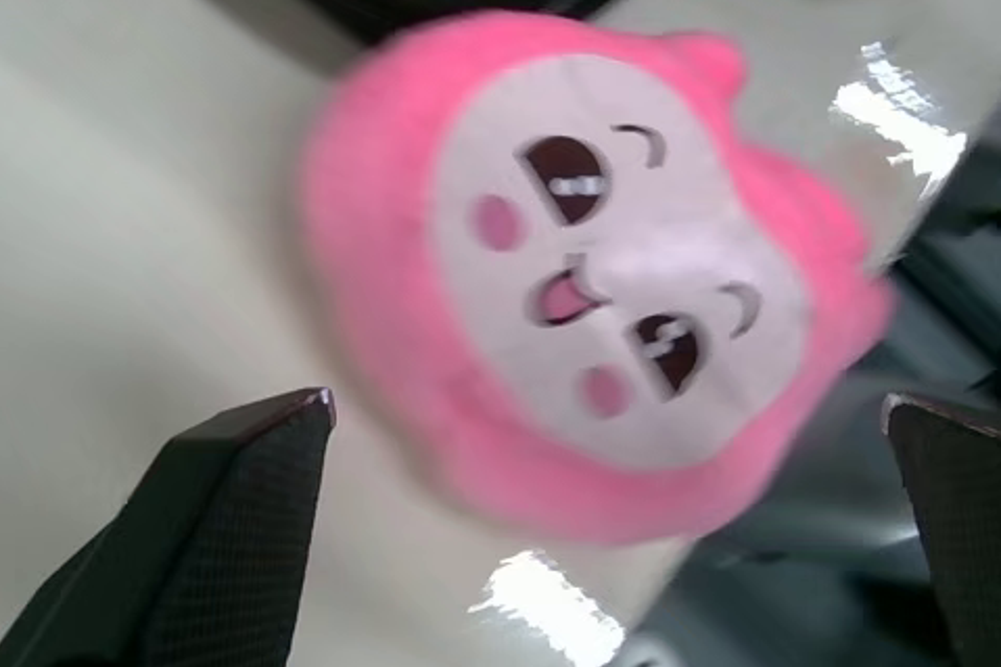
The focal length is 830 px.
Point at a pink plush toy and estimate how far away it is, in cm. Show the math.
Pixel: (600, 295)
Edges: (420, 29), (753, 498)
Span in pixels = √((753 − 420)² + (498 − 29)²) = 575 px
True span ≈ 10.9 cm
Depth = focal length × true span / span in pixels = 830 × 10.9 / 575 = 15.7 cm
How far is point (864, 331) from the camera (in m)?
0.168
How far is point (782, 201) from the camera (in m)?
0.165
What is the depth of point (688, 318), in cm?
15.0
